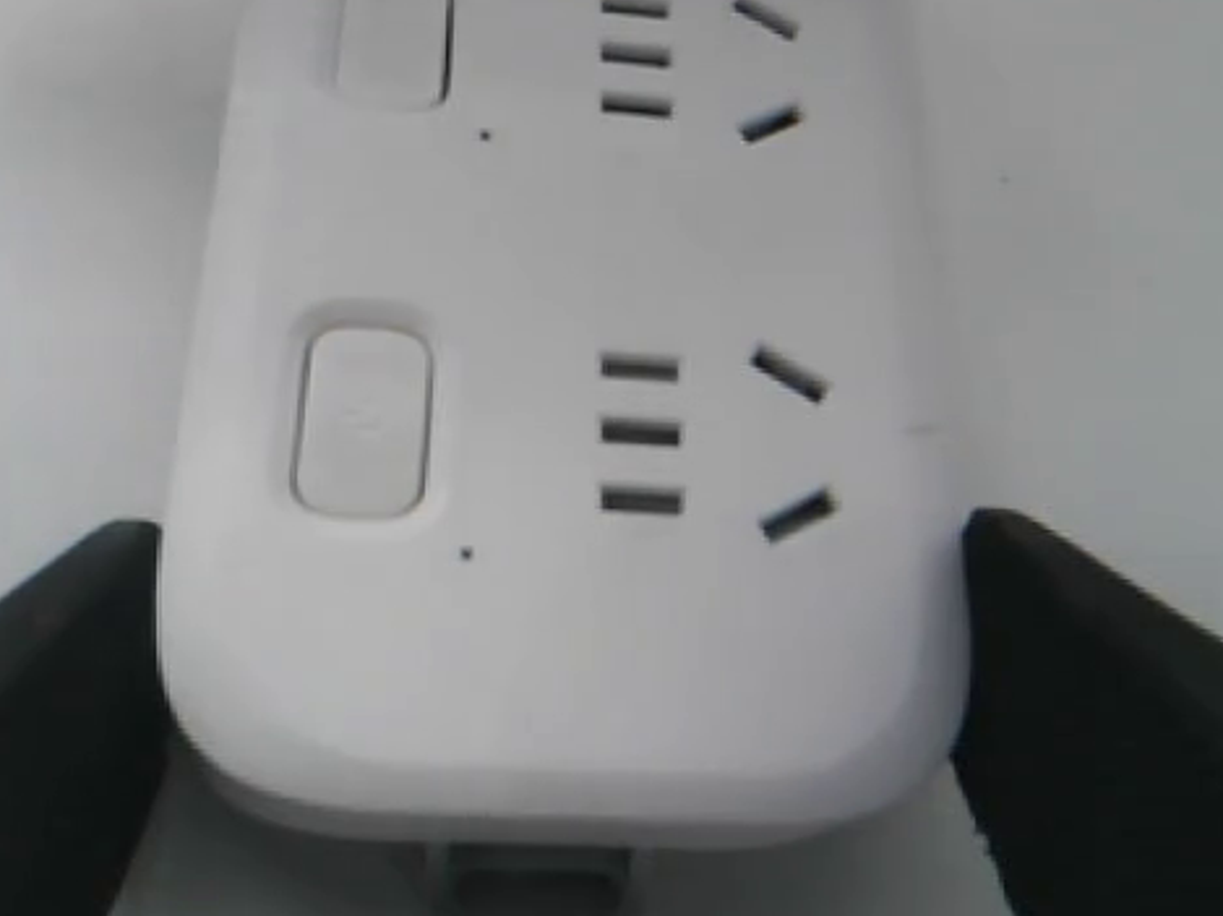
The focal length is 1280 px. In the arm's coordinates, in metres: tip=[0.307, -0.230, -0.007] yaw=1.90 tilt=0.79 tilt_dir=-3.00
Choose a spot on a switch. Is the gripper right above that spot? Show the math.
Switch: pixel (363, 429)
Going straight down, the gripper lands at: (566, 662)
Offset right in the image ≈ -0.021 m
Offset up in the image ≈ 0.015 m
Image right, in the arm's axes = (cos(yaw), sin(yaw)) = (cos(1.90), sin(1.90)) = (-0.323, 0.946)
Image up, in the arm's axes = (-sin(yaw), cos(yaw)) = (-0.946, -0.323)
Move = offset right × image right + offset up × image up = -0.021 × (-0.323, 0.946) + 0.015 × (-0.946, -0.323) = (-0.007, -0.025) m
Target = tip + move = (0.307, -0.230) + (-0.007, -0.025) = (0.300, -0.255) m
Length of the move = √((-0.007)² + (-0.025)²) = 0.026 m
Lined up (within 0.02 m)? 0.026 ≥ 0.02, so no
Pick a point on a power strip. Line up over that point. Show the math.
Power strip: pixel (567, 510)
Going straight down, the gripper lands at: (566, 662)
Offset right in the image ≈ -0.004 m
Offset up in the image ≈ 0.009 m
Image right, in the arm's axes = (cos(yaw), sin(yaw)) = (cos(1.90), sin(1.90)) = (-0.323, 0.946)
Image up, in the arm's axes = (-sin(yaw), cos(yaw)) = (-0.946, -0.323)
Move = offset right × image right + offset up × image up = -0.004 × (-0.323, 0.946) + 0.009 × (-0.946, -0.323) = (-0.007, -0.007) m
Target = tip + move = (0.307, -0.230) + (-0.007, -0.007) = (0.300, -0.237) m
Length of the move = √((-0.007)² + (-0.007)²) = 0.010 m
Lined up before the move (within 0.02 m)? 0.010 < 0.02, so yes
